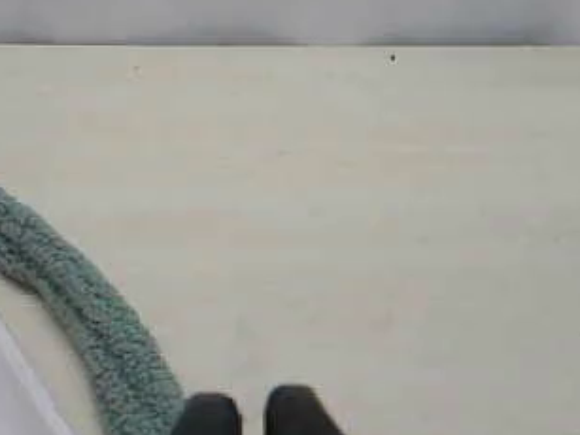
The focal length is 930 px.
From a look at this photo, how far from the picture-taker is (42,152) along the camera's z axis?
54.2cm

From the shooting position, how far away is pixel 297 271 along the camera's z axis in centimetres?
46.2

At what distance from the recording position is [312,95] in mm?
633

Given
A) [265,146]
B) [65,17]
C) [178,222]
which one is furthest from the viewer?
[65,17]

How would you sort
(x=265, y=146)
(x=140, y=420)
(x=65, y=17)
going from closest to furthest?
(x=140, y=420)
(x=265, y=146)
(x=65, y=17)

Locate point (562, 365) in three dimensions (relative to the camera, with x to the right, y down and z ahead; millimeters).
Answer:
(119, 65, 420)

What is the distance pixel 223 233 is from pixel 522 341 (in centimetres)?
15.7

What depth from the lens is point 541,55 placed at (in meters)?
0.72

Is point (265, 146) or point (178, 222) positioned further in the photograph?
point (265, 146)

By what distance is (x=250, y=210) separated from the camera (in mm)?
507

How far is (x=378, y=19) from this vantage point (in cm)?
68.5

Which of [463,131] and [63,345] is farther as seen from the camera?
[463,131]

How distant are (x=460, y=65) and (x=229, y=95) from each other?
180 mm

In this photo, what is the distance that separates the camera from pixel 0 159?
53.0 centimetres

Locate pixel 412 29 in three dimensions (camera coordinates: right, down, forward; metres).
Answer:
(0.088, -0.136, 0.691)

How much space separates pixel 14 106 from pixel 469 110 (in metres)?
0.30

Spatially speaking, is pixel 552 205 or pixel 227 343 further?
pixel 552 205

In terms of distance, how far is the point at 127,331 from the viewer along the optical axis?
384mm

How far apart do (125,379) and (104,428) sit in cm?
2.1

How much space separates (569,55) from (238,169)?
0.31m

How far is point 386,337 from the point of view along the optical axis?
425 mm

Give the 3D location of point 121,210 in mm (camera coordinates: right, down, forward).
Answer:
(-91, -4, 496)

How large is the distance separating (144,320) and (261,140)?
0.19m
